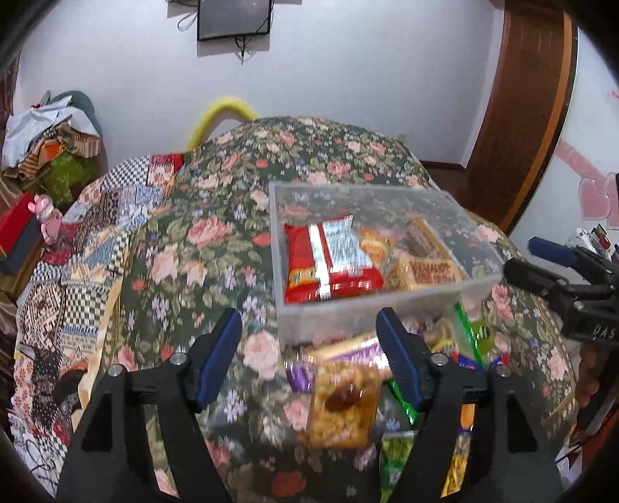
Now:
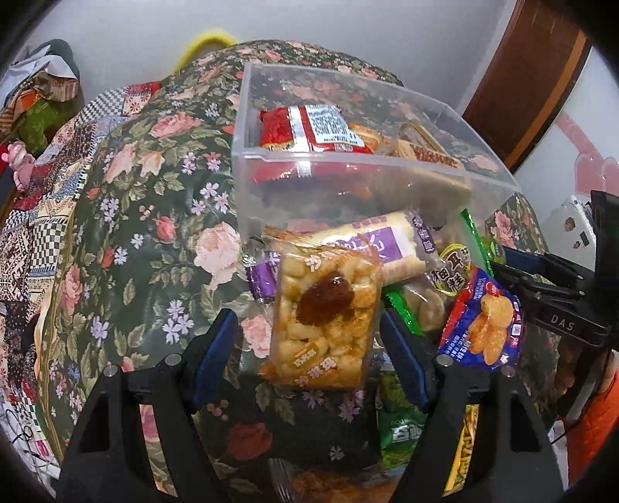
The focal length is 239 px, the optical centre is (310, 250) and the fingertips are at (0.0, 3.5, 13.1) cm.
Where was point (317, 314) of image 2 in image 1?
[338, 407]
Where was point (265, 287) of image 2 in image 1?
[301, 383]
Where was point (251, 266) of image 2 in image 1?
[289, 368]
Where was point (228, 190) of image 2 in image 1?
[266, 304]
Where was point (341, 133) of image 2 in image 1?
[353, 258]
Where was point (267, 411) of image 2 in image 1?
[302, 464]
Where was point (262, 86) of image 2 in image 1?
[284, 199]
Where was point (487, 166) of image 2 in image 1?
[480, 256]
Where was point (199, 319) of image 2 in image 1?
[251, 404]
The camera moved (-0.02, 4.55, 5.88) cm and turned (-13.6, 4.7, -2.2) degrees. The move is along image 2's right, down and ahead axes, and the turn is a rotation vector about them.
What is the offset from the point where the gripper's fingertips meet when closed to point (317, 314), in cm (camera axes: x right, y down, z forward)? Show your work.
Same point in image 1: (338, 407)
Lens distortion: too large to triangulate
Depth by eye ≈ 10.2 cm
Right of the camera = (x - centre x) · depth / focal length = (317 - 310) · 10.2 / 239 = 0.3 cm
Down from the camera = (y - centre y) · depth / focal length = (314 - 250) · 10.2 / 239 = 2.7 cm
From the fingertips = (right, down, depth) - fingertips = (0.3, 2.7, 10.2) - (0.0, 3.5, 13.1) = (0.3, -0.8, -2.9) cm
Would the fingertips close on that exact spot? maybe
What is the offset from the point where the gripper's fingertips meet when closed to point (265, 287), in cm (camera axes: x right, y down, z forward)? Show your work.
Same point in image 1: (301, 383)
Lens distortion: too large to triangulate
Depth by eye ≈ 14.2 cm
Right of the camera = (x - centre x) · depth / focal length = (265 - 310) · 14.2 / 239 = -2.7 cm
Down from the camera = (y - centre y) · depth / focal length = (287 - 250) · 14.2 / 239 = 2.2 cm
From the fingertips = (right, down, depth) - fingertips = (-2.7, 2.2, 14.2) - (0.0, 3.5, 13.1) = (-2.7, -1.3, 1.1) cm
Would the fingertips close on that exact spot? maybe
